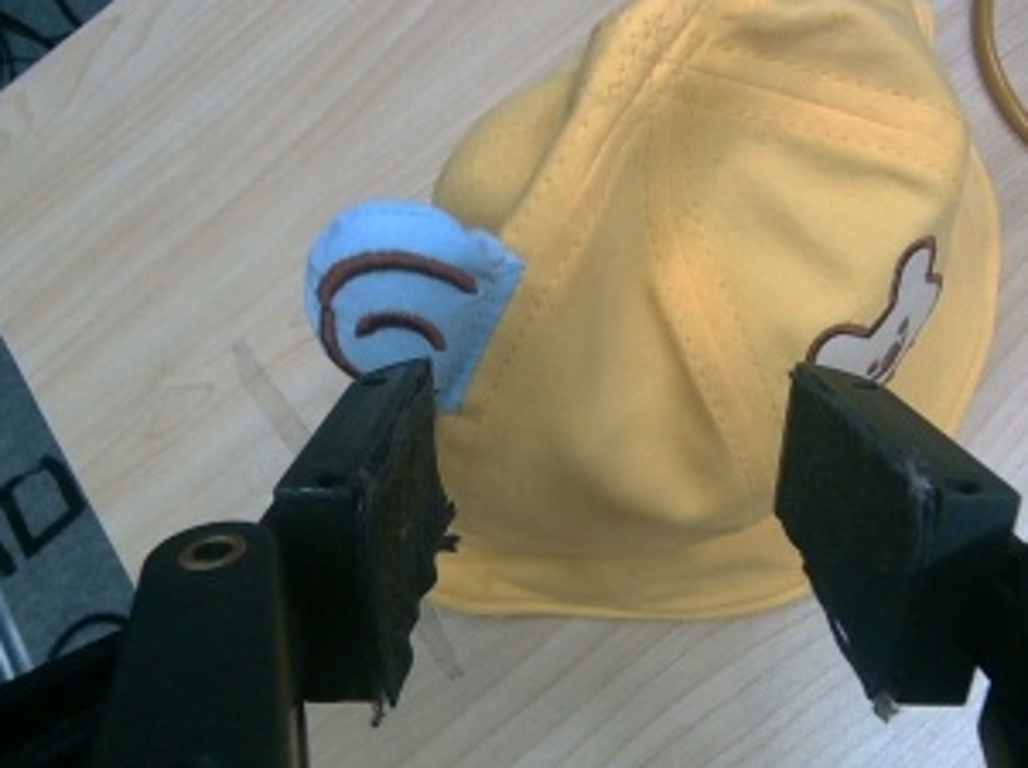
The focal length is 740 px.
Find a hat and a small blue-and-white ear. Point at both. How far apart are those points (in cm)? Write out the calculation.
Hat: at (715, 223), depth ~ 15.3 cm
Small blue-and-white ear: at (414, 278), depth ~ 13.1 cm
Gap across the image ~ 6.0 cm
Depth gap = 15.3 - 13.1 = 2.2 cm
Total distance = sqrt(gap across the image**2 + depth gap**2) = sqrt(6.0**2 + 2.2**2) = 6.4 cm
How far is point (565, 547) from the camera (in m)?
0.192
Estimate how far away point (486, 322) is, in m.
0.142
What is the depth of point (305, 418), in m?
0.269
